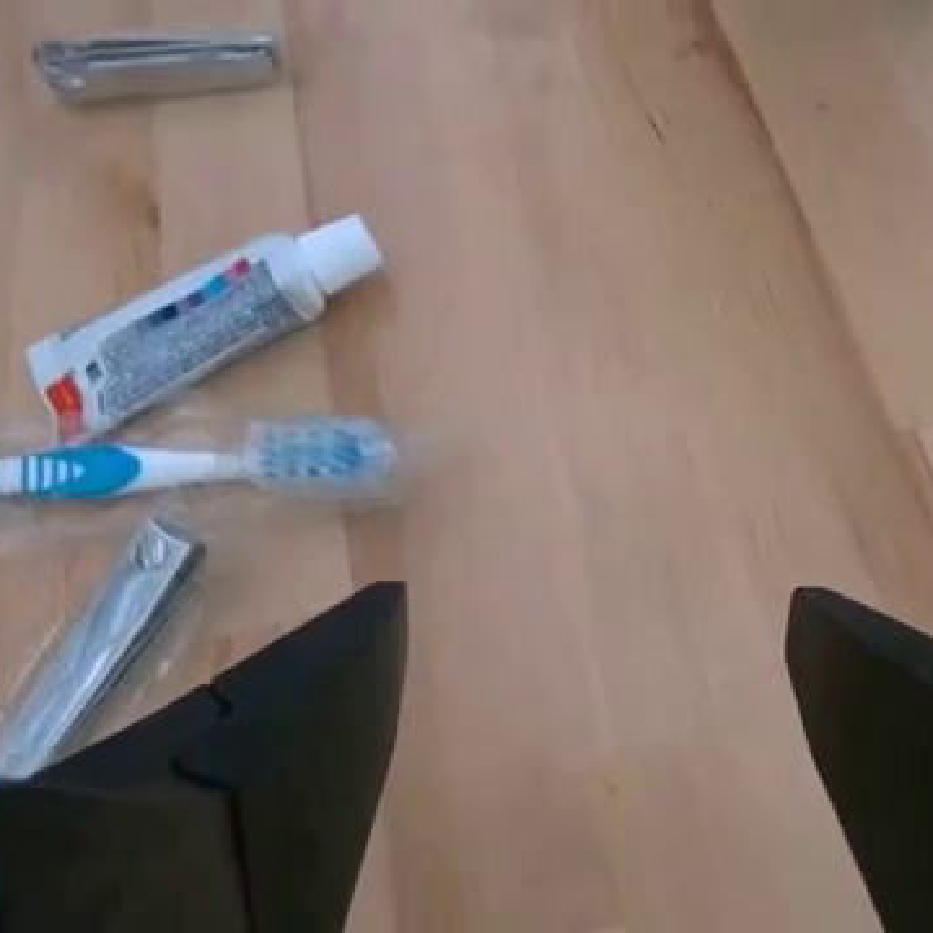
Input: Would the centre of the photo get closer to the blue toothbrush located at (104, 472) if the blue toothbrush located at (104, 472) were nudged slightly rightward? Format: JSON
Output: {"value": "yes"}
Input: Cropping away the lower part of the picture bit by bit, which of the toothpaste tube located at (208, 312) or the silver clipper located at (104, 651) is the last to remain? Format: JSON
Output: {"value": "the toothpaste tube"}
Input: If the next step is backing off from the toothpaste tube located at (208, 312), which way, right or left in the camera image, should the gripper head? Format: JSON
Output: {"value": "right"}
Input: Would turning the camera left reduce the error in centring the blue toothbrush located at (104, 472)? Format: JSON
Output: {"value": "yes"}
